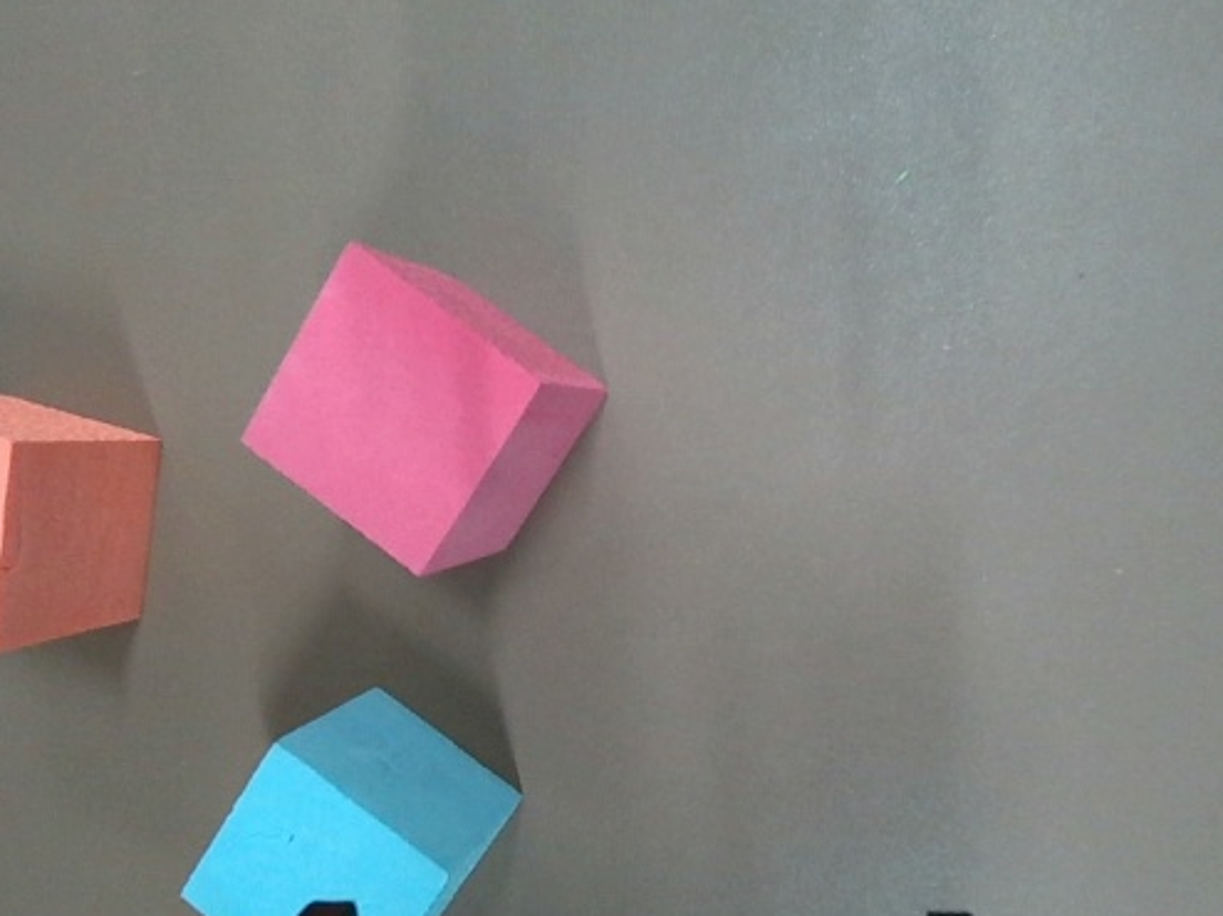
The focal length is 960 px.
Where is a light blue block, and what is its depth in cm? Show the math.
Location: (352, 842)
Endpoints: (252, 772), (438, 912)
Span in pixels = sqrt((438 - 252)**2 + (912 - 772)**2) = 233 px
Physical span ~ 6.4 cm
Depth = focal length * physical span / span in pixels = 960 * 6.4 / 233 = 26.4 cm
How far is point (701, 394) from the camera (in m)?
0.284
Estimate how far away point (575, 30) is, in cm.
27.3
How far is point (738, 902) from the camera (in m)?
0.309
